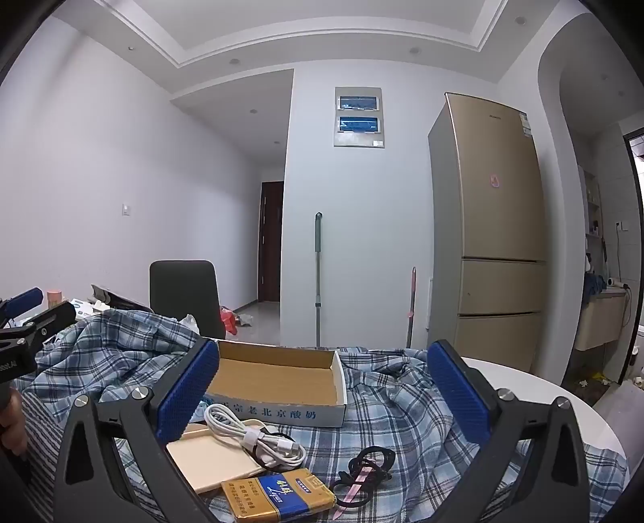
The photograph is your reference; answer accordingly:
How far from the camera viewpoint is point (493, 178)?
0.865m

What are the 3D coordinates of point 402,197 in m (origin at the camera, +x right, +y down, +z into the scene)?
(0.502, -0.441, 1.424)

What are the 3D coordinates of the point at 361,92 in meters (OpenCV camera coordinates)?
(0.288, -1.243, 1.406)

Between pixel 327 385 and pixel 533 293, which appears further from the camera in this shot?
pixel 533 293

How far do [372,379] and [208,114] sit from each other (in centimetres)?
288.8

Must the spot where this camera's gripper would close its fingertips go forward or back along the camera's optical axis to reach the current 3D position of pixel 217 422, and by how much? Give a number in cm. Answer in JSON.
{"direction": "forward", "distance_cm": 7.3}

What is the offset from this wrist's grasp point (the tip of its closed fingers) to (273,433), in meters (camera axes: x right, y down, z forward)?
(-0.053, 0.144, 0.095)

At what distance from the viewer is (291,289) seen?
1.546 meters

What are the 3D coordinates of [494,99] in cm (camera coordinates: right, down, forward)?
(139.4, -136.1, 124.8)

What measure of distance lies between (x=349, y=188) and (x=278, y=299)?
10.577 feet

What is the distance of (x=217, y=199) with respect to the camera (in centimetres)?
291.7

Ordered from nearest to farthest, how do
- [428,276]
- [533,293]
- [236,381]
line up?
[236,381] < [533,293] < [428,276]

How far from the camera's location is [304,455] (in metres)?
0.199

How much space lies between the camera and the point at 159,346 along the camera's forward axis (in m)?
0.402

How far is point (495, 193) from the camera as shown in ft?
2.852

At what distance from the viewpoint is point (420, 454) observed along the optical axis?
19.5 centimetres

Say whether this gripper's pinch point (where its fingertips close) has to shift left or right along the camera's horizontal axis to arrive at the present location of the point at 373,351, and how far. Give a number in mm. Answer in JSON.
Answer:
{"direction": "right", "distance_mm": 107}

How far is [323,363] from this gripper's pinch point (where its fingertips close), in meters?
0.356

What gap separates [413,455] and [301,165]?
159.1cm

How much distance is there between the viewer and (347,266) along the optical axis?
149.4 cm

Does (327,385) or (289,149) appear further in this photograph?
(289,149)

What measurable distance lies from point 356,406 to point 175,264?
106.3cm

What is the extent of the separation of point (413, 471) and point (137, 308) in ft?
2.377

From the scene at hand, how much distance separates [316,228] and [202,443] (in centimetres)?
138.5

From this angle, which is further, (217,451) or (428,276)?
(428,276)

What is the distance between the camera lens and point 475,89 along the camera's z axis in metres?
1.271

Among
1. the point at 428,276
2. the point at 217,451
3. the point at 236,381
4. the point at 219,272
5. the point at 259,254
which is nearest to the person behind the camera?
the point at 217,451
